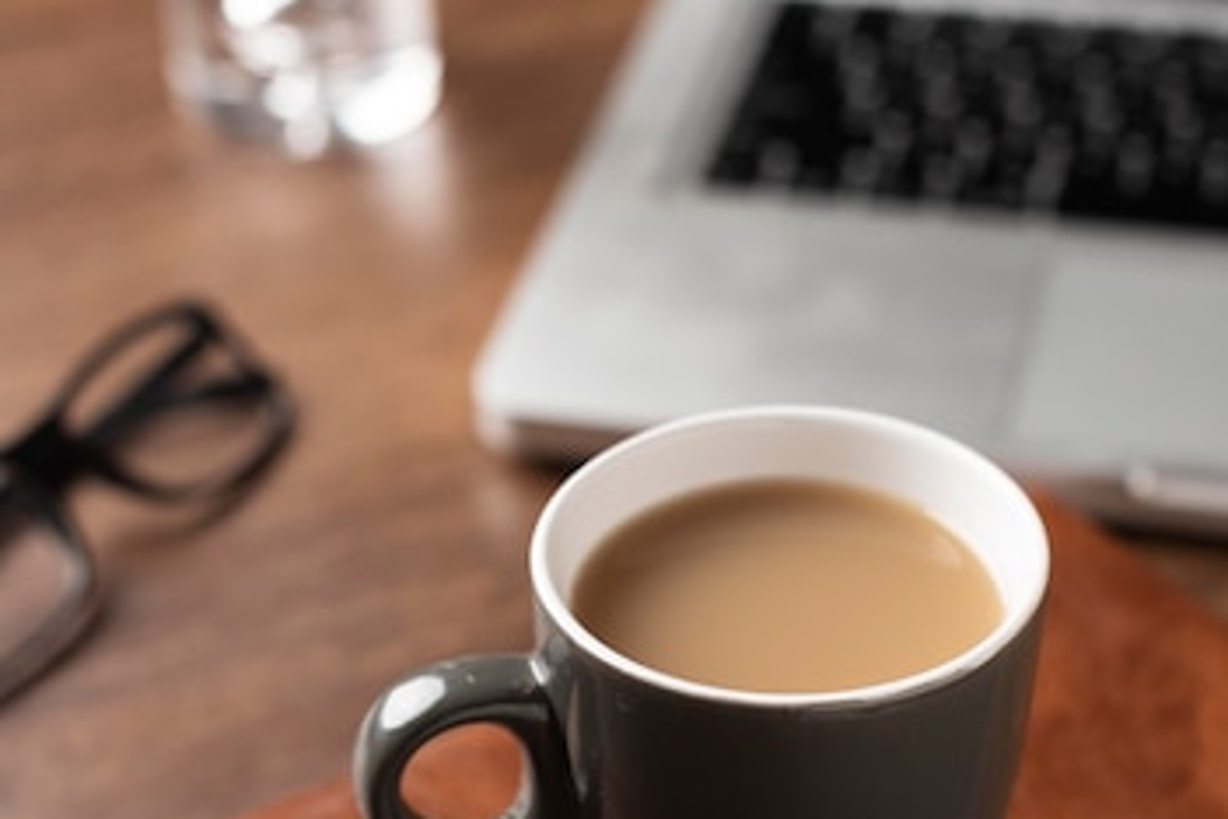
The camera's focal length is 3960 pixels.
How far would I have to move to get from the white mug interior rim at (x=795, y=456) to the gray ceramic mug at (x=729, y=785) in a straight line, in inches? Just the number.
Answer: 3.1
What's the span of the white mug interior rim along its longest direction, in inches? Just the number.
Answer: 3.4
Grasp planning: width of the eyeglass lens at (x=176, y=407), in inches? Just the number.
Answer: 1.9
